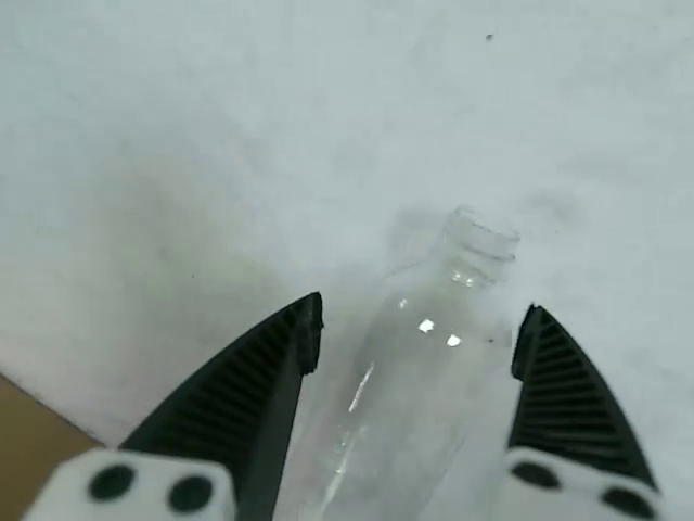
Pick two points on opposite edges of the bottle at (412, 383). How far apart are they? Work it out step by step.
Physical span ≈ 4.4 cm
Edge pixels: (357, 351), (473, 418)
Apparent span = √((473 − 357)² + (418 − 351)²) = 134 px
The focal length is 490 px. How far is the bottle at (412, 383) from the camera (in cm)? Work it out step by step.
Distance from the camera = focal length × physical span / apparent span = 490 × 4.4 / 134 = 16.1 cm
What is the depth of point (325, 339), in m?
0.165
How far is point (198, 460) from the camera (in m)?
0.080
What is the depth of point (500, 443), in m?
0.162
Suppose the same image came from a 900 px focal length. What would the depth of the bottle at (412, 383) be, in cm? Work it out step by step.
Distance from the camera = focal length × physical span / apparent span = 900 × 4.4 / 134 = 29.6 cm
